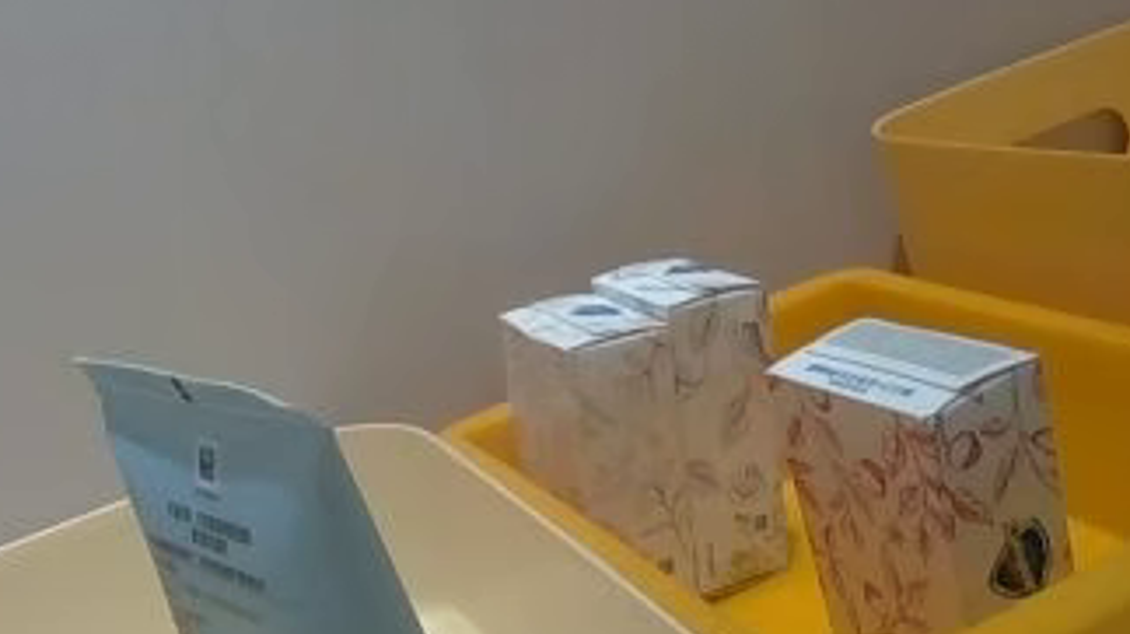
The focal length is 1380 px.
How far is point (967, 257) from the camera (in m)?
0.483
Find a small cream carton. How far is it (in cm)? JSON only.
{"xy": [918, 429], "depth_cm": 31.0}
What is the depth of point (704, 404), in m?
0.429
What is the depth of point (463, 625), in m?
0.469
